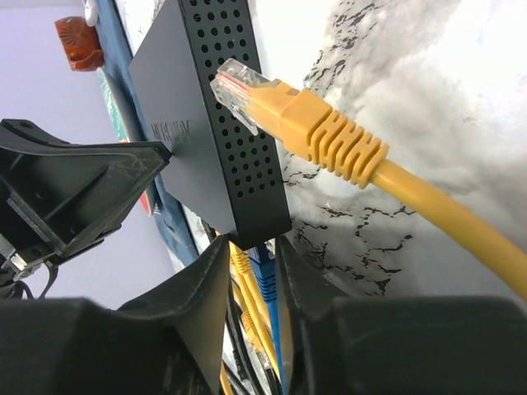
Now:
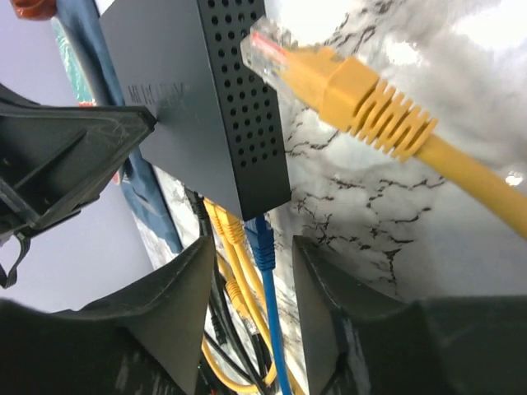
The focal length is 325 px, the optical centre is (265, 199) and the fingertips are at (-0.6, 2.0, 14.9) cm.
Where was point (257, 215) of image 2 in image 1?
[257, 243]
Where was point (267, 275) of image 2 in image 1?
[271, 306]
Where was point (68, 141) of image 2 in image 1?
[92, 175]
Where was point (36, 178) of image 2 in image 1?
[64, 210]
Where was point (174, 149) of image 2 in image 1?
[187, 181]
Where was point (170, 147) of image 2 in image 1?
[183, 179]
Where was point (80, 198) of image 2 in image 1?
[102, 228]
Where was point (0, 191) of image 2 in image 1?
[33, 222]
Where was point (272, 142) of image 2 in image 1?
[269, 173]
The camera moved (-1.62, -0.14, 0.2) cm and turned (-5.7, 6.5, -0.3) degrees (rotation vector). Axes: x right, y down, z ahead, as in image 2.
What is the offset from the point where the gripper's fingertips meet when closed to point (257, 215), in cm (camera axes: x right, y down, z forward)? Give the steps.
Same point in image 1: (257, 243)
Lens distortion: small
Corrected for the turn = (257, 243) rotated by (5.7, -6.5, 0.3) degrees = (220, 210)
Disparity in x = 220 - 257 = -37 px
Pixels from centre = 220 - 265 = -45 px
Depth = (focal length × move right - pixels from centre × move ahead) / disparity = (325 × (-1.62) - (-45) × 0.2) / (-37) = (-526.5 - (-9)) / (-37) = -517.5 / (-37) = 14.0 cm
Right of the camera = (x - centre x) × depth / focal length = (257 - 265) × 14.0 / 325 = -0.3 cm
Down from the camera = (y - centre y) × depth / focal length = (215 - 199) × 14.0 / 325 = 0.7 cm
Offset = (right, down, depth) - fingertips = (-0.3, 0.7, 14.0) - (-0.6, 2.0, 14.9) = (0.3, -1.3, -0.9) cm
Between the fingers? maybe
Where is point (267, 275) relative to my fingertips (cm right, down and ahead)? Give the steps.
Same point in image 1: (271, 306)
Lens distortion: small
Corrected for the turn = (271, 306) rotated by (5.7, -6.5, 0.3) degrees = (234, 271)
Disparity in x = 234 - 267 = -33 px
Pixels from centre = 234 - 265 = -31 px
Depth = (focal length × move right - pixels from centre × move ahead) / disparity = (325 × (-1.62) - (-31) × 0.2) / (-33) = (-526.5 - (-6.2)) / (-33) = -520.3 / (-33) = 15.8 cm
Right of the camera = (x - centre x) × depth / focal length = (267 - 265) × 15.8 / 325 = 0.1 cm
Down from the camera = (y - centre y) × depth / focal length = (275 - 199) × 15.8 / 325 = 3.7 cm
Offset = (right, down, depth) - fingertips = (0.1, 3.7, 15.8) - (-0.6, 2.0, 14.9) = (0.7, 1.7, 0.9) cm
Between the fingers? no
